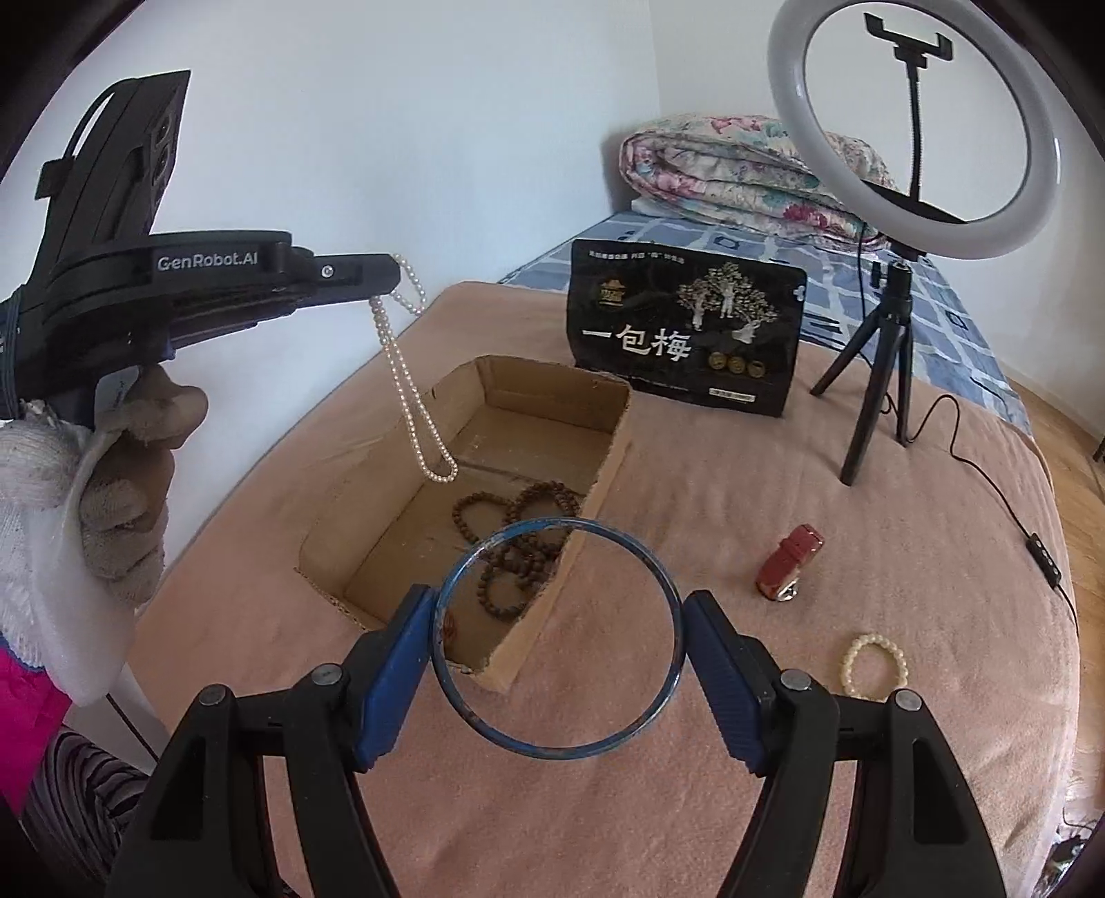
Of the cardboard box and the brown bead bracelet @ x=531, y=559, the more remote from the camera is the cardboard box.
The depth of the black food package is 15.0 inches.
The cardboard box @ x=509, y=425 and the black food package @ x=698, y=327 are 8.3 inches apart.
